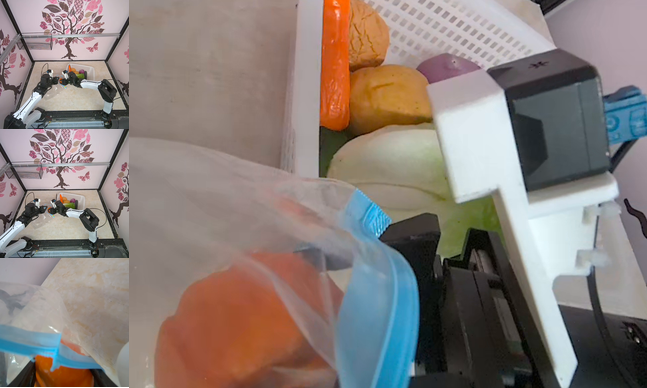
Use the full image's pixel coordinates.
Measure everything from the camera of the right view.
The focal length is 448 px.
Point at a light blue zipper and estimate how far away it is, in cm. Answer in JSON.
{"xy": [381, 339], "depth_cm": 8.0}
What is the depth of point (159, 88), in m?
0.311
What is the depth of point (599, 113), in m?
0.120
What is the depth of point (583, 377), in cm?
15.0
